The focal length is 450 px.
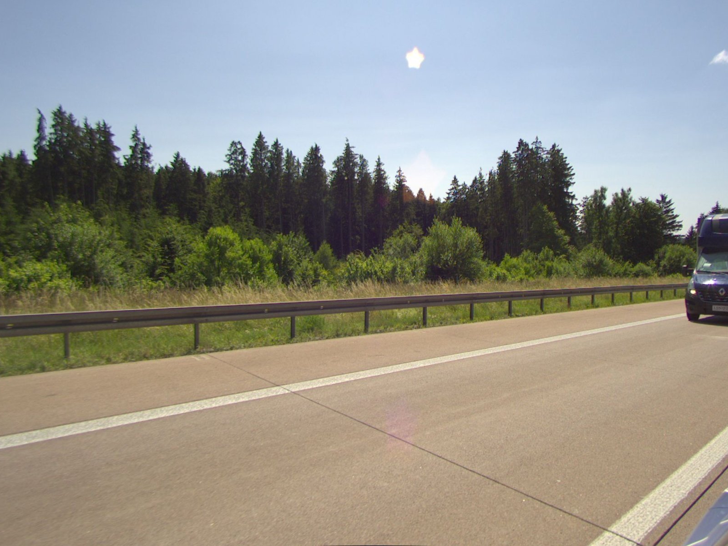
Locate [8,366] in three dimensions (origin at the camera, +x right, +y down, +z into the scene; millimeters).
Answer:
(-5080, 1293, 6627)

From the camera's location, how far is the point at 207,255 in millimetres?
29489

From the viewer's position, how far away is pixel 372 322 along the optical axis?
12.0 metres

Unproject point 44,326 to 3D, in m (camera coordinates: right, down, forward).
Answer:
(-4.73, 0.75, 6.84)

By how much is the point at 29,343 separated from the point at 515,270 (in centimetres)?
4856

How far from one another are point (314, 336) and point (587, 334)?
20.0 ft

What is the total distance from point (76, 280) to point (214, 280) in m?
7.14

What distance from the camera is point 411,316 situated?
13079 millimetres

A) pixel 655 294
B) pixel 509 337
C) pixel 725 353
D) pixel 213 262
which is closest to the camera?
pixel 725 353

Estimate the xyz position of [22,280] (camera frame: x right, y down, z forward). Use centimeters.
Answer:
(-1511, 30, 2044)

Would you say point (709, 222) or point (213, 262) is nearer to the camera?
point (709, 222)

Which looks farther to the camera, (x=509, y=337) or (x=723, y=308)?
(x=723, y=308)

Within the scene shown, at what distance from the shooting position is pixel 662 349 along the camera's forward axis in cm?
815

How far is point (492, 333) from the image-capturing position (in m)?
10.1

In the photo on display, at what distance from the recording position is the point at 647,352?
25.9 feet

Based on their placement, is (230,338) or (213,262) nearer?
(230,338)

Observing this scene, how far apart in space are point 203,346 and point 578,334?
8022mm

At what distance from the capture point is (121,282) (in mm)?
27078

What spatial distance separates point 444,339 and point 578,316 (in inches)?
257

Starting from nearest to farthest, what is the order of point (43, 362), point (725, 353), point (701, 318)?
point (43, 362) < point (725, 353) < point (701, 318)

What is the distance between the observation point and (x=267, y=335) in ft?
31.2

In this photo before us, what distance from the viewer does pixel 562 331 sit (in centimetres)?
1056

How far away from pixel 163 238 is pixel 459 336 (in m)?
27.2
